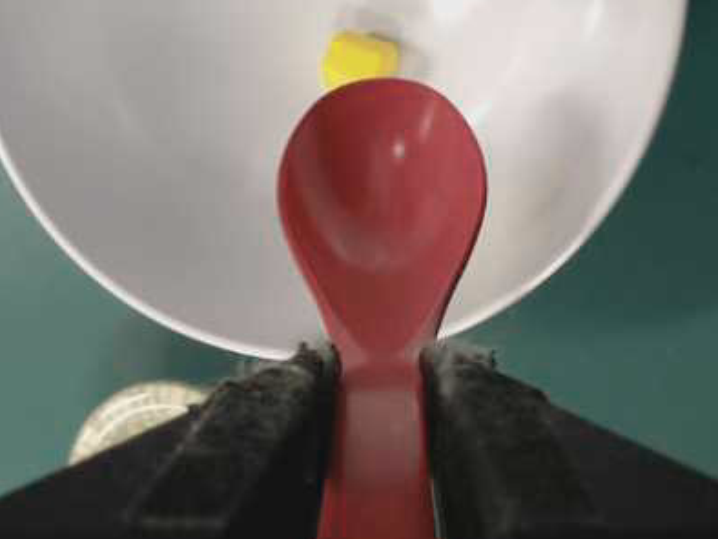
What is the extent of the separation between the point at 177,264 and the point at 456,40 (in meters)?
0.086

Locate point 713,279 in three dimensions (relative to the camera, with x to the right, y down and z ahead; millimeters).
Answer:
(86, 2, 285)

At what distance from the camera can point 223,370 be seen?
1.072ft

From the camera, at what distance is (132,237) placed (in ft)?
0.877

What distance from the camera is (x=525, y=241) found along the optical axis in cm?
25.0

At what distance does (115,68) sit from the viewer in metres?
0.282

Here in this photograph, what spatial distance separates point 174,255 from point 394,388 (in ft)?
0.397

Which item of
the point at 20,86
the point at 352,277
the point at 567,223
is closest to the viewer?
the point at 352,277

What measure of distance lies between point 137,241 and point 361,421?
124 millimetres

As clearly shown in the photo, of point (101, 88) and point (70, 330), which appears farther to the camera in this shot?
point (70, 330)

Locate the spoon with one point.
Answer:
[381, 215]

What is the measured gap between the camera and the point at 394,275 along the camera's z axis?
169 millimetres

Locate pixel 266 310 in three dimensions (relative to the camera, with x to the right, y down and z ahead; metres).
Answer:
(-0.020, 0.009, 0.263)

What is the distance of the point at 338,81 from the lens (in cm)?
28.8

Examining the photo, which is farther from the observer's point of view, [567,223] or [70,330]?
[70,330]

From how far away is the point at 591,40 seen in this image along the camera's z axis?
253 mm

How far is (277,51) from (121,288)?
7.7cm

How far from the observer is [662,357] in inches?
11.45

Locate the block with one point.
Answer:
(359,59)
